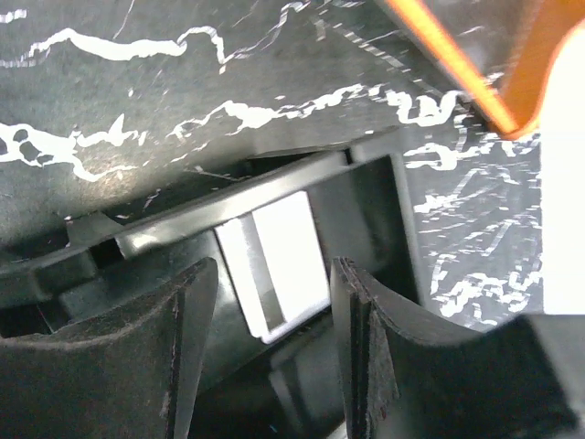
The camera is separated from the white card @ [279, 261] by 21.2 cm.
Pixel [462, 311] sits 33.4 cm from the camera.
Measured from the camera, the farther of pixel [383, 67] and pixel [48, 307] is pixel [383, 67].
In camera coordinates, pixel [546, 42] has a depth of 31.5 cm.
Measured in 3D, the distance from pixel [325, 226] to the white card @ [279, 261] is 3.7 cm.
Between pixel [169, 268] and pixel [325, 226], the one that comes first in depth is pixel [169, 268].
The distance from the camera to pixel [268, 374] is 20.4 cm.
